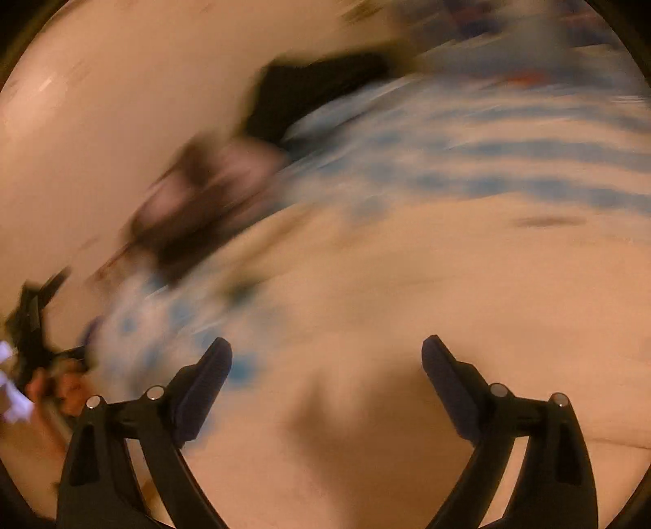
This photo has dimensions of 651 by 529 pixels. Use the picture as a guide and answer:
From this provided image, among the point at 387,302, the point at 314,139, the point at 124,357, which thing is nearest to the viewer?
the point at 387,302

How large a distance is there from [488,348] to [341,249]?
0.237 m

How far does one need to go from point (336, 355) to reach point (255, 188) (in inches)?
14.77

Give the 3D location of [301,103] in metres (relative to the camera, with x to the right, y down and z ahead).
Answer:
(-0.068, -0.470, 0.583)

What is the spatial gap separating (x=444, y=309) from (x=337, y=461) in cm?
17.4

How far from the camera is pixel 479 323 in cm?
18.8

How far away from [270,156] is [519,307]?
0.650 meters

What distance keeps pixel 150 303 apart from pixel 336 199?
438mm

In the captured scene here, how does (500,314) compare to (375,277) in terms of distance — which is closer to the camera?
(500,314)

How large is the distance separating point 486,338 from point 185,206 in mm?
519

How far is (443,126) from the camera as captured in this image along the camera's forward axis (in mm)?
420

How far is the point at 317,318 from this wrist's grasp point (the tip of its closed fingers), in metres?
0.181

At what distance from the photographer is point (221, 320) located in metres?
0.403

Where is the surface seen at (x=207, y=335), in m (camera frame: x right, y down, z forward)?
(-0.208, 0.110, 0.395)

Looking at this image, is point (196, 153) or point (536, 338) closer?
point (536, 338)

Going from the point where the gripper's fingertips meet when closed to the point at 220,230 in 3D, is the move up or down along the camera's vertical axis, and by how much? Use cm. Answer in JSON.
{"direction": "up", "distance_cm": 12.0}

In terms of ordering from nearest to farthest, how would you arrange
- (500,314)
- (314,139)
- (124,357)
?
(500,314)
(124,357)
(314,139)

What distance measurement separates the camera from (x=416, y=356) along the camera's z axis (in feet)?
0.690

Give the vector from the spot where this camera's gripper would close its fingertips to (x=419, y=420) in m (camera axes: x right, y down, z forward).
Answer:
(0.075, 0.085, 0.040)

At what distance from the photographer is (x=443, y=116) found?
1.402ft

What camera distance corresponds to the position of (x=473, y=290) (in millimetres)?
210

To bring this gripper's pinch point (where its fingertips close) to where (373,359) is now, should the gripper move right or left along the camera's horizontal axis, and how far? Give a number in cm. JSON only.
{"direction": "right", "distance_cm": 4.6}

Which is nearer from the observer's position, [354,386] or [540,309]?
[540,309]

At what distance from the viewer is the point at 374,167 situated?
456 mm

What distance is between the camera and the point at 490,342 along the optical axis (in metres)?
0.173

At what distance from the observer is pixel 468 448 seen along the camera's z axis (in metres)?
0.132

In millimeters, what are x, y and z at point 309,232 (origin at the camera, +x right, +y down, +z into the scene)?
(-28, -64, 404)
